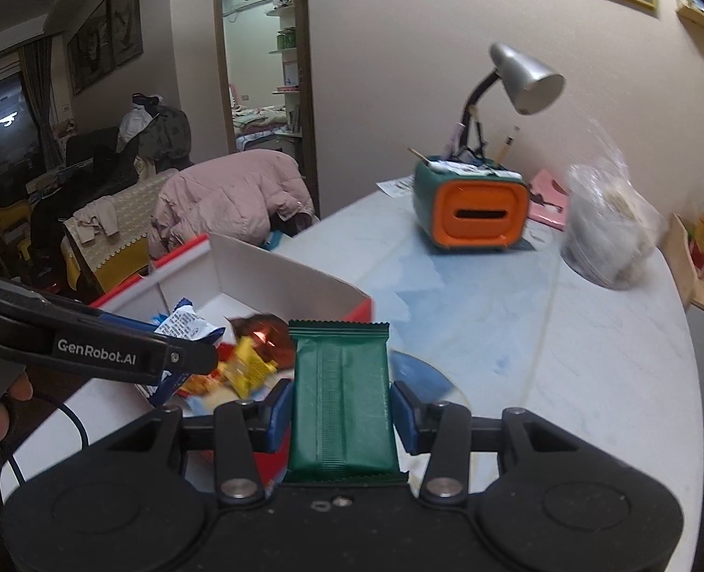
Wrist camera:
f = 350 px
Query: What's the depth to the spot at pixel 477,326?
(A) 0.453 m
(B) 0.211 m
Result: (A) 0.453 m
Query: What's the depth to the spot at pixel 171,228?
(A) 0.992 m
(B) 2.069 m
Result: (A) 0.992 m
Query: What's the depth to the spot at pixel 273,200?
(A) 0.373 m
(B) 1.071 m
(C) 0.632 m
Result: (B) 1.071 m
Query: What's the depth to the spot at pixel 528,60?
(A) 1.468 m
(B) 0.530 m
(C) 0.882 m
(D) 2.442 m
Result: (B) 0.530 m
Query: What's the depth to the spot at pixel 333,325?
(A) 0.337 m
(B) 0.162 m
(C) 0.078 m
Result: (B) 0.162 m
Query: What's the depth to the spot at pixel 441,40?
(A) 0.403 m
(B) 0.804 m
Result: (B) 0.804 m
